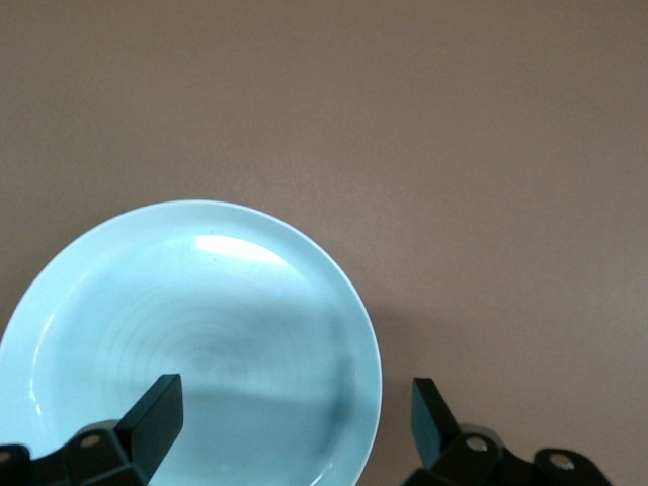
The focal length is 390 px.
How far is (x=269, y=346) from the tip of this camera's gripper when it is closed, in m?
0.051

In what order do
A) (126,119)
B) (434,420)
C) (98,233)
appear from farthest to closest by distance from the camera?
(126,119) > (98,233) > (434,420)

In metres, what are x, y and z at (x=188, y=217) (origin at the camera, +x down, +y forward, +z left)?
(-0.014, 0.206, 0.073)

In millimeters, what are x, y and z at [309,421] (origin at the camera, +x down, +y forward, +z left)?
(94, 208, 9)

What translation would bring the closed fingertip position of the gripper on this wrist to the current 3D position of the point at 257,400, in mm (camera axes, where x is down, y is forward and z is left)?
(23, 44, 26)

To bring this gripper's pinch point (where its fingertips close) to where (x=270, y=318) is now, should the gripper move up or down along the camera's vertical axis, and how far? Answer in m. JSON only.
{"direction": "up", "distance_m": 0.020}

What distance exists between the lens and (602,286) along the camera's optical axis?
232 mm

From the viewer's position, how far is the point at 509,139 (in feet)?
0.769

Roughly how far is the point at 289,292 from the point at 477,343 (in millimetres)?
112

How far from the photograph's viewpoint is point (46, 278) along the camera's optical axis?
19.1 centimetres

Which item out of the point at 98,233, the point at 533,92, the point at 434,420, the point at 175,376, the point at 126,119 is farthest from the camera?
the point at 533,92

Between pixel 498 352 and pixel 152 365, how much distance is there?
192mm

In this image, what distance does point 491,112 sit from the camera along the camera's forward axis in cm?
23.5

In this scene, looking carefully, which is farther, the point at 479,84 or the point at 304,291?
the point at 479,84

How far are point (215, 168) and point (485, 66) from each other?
0.569ft

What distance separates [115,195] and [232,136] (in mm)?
72

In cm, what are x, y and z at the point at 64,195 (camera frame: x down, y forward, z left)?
(-2.7, 21.3, 14.4)

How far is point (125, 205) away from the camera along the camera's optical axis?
0.215 meters

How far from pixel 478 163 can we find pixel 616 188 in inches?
3.47

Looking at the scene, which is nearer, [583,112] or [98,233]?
[98,233]

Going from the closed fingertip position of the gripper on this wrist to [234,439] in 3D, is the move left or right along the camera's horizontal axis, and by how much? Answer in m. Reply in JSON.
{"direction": "left", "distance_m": 0.038}

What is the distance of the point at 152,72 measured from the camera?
0.221 metres

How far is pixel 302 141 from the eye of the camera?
0.737ft

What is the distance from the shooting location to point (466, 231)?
0.228m

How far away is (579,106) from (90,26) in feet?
0.962

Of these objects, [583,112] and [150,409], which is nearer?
[150,409]

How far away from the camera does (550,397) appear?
224 mm
